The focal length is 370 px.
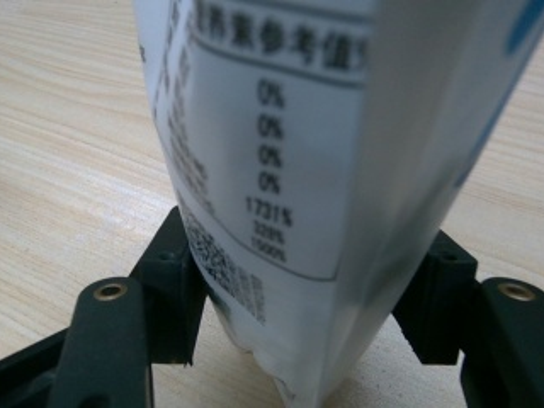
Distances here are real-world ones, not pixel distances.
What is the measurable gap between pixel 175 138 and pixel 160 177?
12.7 cm

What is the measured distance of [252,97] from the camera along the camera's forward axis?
38 millimetres

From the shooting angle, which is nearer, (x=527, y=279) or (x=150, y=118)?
(x=527, y=279)

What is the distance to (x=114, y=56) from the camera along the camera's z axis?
0.235 meters

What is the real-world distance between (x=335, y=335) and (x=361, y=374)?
6.6 cm

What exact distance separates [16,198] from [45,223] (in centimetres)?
2.4

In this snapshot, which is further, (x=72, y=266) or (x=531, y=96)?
(x=531, y=96)

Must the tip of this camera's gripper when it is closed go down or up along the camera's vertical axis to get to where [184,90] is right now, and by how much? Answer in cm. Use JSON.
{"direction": "up", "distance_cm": 2.0}

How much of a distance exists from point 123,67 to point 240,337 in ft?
0.688

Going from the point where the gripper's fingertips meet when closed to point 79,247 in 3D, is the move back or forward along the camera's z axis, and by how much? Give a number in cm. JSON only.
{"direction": "forward", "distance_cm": 3.4}

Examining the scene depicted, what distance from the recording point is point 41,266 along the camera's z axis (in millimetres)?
141

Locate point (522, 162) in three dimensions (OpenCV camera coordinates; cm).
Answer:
(11.9, -2.0, 17.8)

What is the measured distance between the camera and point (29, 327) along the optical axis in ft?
0.415

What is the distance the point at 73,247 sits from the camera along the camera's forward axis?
0.480ft

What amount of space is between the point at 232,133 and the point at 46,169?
168 millimetres

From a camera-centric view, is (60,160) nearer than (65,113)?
Yes

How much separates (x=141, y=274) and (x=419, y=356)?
0.061 metres

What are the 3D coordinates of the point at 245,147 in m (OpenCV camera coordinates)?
(-0.003, -0.006, 0.042)

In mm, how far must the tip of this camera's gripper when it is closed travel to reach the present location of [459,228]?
83

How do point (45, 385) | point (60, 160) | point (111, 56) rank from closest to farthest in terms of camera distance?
point (45, 385) → point (60, 160) → point (111, 56)

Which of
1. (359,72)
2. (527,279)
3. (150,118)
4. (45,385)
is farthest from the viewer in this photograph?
(150,118)

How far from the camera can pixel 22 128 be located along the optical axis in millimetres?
192

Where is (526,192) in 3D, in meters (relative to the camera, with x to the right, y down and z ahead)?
(0.112, -0.005, 0.166)

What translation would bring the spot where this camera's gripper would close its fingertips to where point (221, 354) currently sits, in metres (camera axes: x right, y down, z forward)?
(-0.022, 0.044, 0.009)

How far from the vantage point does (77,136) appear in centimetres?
18.7

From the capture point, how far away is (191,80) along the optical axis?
0.041 meters

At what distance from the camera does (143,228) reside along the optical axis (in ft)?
0.500
